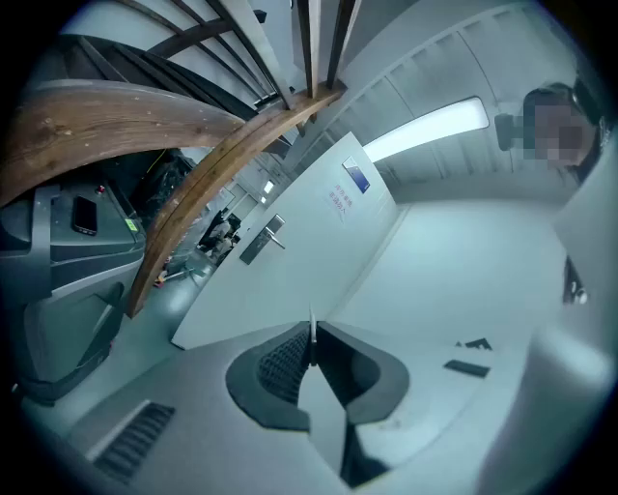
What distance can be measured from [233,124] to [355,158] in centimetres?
88.3

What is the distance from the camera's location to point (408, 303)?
2.525 feet

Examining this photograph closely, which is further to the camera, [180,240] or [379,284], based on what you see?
[379,284]

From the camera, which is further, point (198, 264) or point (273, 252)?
point (198, 264)

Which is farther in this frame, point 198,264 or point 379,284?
point 198,264

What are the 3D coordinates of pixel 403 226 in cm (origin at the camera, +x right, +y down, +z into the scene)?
(83.1, -19.3, 118.8)

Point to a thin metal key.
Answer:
(311, 321)

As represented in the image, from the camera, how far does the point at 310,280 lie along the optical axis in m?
1.02

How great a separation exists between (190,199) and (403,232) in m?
1.54

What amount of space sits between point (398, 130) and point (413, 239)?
0.89 m

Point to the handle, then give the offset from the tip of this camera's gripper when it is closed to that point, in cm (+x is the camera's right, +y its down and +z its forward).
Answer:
(266, 236), offset (-27.4, -12.3, 74.0)

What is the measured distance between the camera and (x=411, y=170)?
1363mm

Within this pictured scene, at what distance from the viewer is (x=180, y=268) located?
1.35 m

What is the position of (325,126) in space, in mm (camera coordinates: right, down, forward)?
(169, -1427, 1409)

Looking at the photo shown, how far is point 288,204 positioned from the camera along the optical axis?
874 mm

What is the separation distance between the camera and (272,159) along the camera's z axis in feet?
9.53

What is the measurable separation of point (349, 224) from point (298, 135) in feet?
5.44

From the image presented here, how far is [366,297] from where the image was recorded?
1.02m

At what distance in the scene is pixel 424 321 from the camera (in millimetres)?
635
